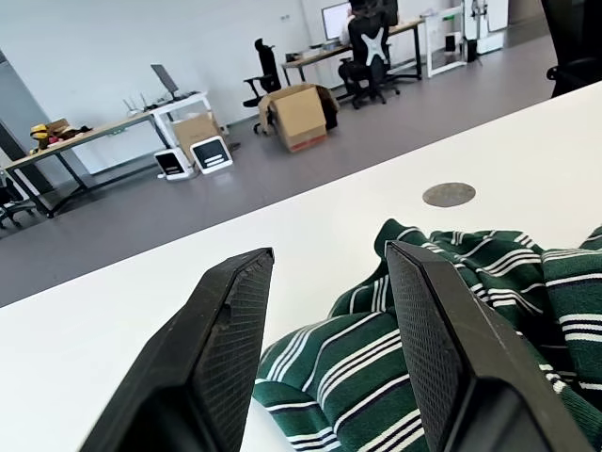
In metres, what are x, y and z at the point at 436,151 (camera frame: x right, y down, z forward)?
(0.192, -0.137, 0.432)

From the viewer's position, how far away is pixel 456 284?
2.61 inches

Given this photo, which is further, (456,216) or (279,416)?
(456,216)

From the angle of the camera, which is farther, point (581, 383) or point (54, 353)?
point (54, 353)

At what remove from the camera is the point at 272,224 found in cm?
39.9

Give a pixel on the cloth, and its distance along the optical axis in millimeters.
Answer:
(367, 370), 161 millimeters

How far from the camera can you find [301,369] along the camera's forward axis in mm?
182

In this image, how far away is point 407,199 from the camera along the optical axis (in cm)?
36.1

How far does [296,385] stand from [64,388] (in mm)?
250

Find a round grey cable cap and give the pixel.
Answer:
[449, 195]

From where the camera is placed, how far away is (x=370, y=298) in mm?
220

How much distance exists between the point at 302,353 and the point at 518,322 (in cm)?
12.6

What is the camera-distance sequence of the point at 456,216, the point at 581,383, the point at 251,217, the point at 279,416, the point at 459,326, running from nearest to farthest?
the point at 459,326, the point at 581,383, the point at 279,416, the point at 456,216, the point at 251,217

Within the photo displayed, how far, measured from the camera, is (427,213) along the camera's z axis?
0.327m

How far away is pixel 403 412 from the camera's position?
0.142 metres

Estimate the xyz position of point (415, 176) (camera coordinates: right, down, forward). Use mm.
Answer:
(146, -90, 396)

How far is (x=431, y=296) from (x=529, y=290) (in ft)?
0.454

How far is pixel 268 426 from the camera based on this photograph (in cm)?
18.0

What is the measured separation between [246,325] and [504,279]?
171mm
